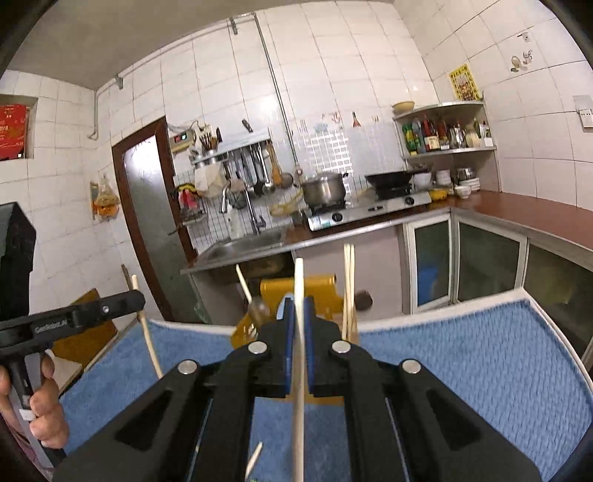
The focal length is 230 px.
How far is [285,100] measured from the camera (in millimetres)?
1422

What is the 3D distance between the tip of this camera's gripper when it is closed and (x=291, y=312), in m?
0.026

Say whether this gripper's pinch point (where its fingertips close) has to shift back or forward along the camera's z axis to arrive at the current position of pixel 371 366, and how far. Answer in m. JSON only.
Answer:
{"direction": "back", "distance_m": 0.062}

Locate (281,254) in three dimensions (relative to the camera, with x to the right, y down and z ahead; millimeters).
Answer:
(-84, 57, 1220)

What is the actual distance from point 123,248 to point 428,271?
96.32 inches

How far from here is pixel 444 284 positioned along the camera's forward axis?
1.181m

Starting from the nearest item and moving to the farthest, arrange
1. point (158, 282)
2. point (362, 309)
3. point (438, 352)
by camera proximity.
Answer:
point (438, 352) < point (362, 309) < point (158, 282)

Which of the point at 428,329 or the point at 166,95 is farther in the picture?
the point at 166,95

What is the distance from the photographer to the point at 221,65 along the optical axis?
1.324m

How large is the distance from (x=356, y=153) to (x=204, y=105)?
121.3cm

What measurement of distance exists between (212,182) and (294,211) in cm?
59.7

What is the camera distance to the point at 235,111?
1437mm

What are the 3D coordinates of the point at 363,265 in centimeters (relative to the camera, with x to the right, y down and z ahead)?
(35.8, 11.8, 118.3)

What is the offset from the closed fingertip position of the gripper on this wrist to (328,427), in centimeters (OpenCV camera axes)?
(4.0, 19.9, 9.2)

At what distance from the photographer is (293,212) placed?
158.6 cm

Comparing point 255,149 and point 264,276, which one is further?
point 255,149

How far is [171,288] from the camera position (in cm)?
183.6

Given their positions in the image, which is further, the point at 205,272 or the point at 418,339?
the point at 205,272

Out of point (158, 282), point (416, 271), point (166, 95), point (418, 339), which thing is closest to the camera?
point (418, 339)

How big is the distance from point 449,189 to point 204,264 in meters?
1.579

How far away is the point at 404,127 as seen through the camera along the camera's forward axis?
1435 mm

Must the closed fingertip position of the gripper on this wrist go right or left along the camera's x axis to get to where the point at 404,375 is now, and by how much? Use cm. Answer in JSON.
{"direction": "right", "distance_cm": 3.5}

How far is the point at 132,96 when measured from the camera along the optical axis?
4.392 feet

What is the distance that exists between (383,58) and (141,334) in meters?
2.284

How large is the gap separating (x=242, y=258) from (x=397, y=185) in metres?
0.946

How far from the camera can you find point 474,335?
0.901 feet

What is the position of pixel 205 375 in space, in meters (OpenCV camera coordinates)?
(-0.032, 0.046, 0.066)
